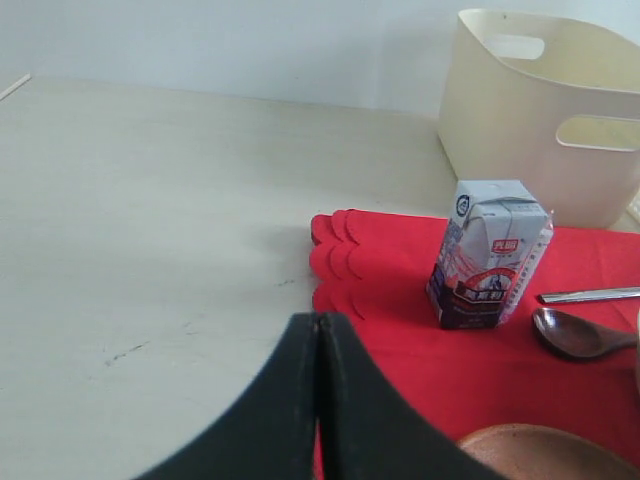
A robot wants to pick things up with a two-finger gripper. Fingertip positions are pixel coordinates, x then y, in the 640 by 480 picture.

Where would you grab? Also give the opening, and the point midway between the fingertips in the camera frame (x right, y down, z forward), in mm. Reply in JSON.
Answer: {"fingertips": [[431, 209], [561, 256]], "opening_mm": 85, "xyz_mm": [115, 9, 324]}

